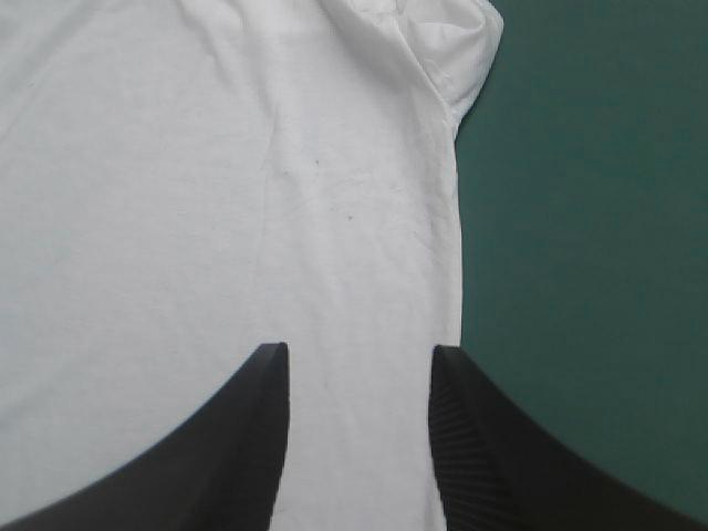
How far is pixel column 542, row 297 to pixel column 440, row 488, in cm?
29.9 centimeters

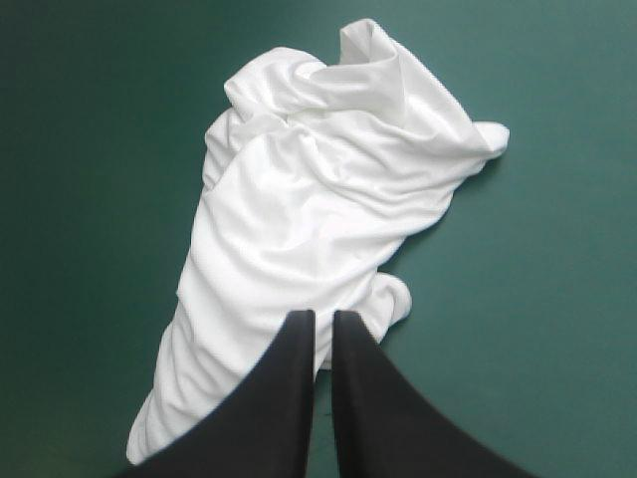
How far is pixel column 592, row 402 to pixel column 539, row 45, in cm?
31.8 centimeters

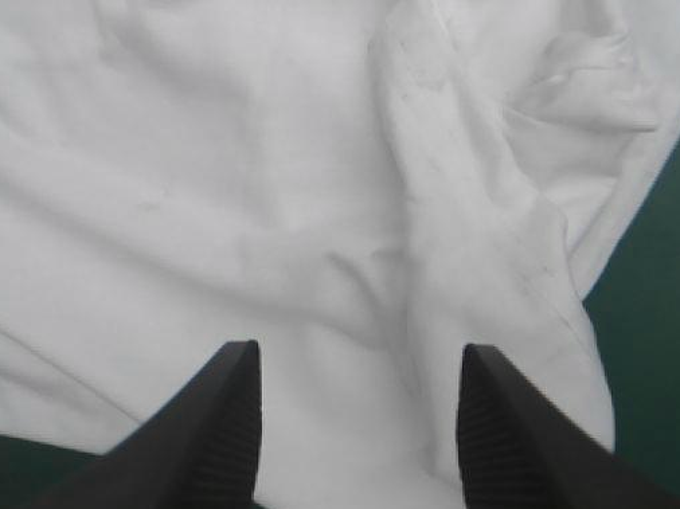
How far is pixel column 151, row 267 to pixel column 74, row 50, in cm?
8.8 centimeters

